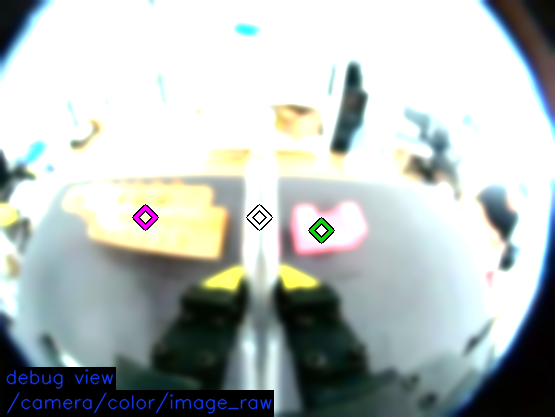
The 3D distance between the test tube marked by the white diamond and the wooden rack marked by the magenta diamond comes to 0.12 metres.
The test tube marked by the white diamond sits 0.12 metres from the camera.
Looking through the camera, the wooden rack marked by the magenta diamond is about 0.15 metres away.
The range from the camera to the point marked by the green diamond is 0.20 metres.
